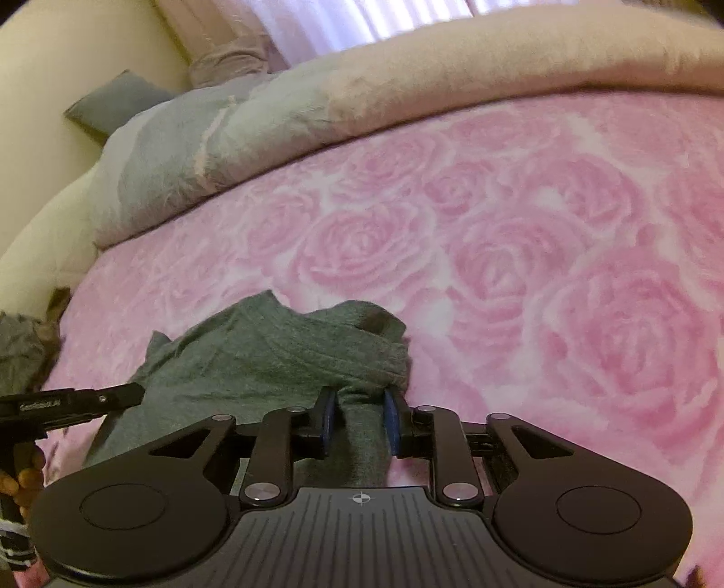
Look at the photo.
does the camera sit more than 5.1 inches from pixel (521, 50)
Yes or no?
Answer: Yes.
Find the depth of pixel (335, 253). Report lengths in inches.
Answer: Roughly 9.5 inches.
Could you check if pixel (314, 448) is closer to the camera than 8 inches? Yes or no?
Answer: Yes.
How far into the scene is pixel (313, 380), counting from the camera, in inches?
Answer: Roughly 5.9 inches.
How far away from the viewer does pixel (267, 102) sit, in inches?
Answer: Roughly 17.2 inches.
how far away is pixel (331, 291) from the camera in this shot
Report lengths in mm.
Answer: Roughly 215 millimeters.
